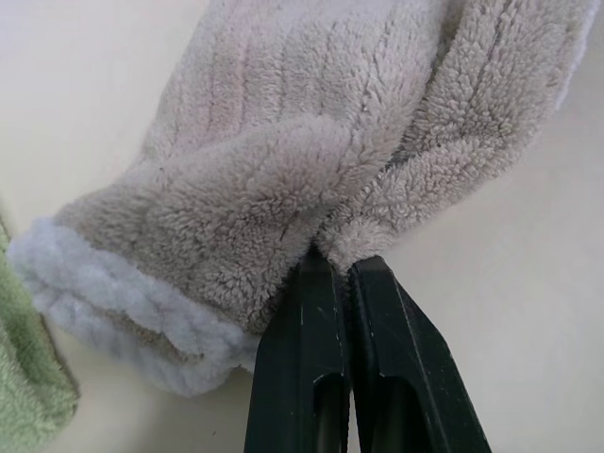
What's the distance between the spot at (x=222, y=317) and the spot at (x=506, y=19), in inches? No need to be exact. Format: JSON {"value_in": 3}
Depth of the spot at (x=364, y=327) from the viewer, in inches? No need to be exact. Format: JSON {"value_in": 3}
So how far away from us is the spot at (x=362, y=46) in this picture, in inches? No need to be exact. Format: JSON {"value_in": 3}
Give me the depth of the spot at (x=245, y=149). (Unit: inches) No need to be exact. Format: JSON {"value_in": 3}
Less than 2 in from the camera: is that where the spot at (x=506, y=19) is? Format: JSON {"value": false}
